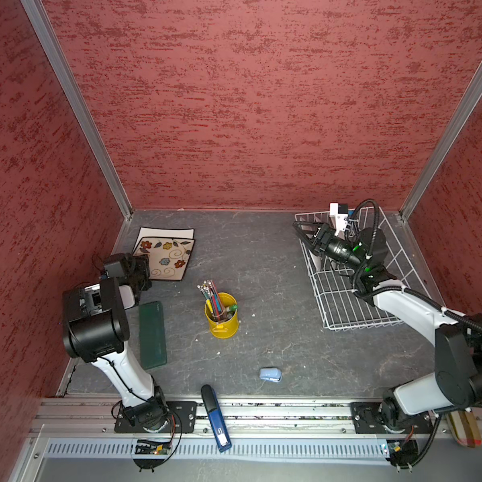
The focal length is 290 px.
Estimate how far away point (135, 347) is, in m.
0.867
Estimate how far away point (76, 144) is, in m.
0.934
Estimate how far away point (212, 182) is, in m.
1.165
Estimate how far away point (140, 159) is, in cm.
108.7
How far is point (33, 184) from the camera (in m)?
0.739
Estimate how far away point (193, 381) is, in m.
0.812
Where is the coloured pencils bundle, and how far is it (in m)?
(218, 311), 0.842 m
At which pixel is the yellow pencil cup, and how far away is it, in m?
(225, 329), 0.827 m
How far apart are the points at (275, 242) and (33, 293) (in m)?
0.772
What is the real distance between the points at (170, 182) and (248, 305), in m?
0.585
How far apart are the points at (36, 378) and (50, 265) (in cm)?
29.5
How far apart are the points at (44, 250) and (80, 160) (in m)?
0.339
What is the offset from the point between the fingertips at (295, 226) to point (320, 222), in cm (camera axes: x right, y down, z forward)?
5.1, -0.8, -7.2
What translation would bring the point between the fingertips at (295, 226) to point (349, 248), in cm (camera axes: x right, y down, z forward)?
12.5, 5.7, -6.1
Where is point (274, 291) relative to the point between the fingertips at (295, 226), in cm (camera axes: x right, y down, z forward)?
-4.0, 21.5, 21.8
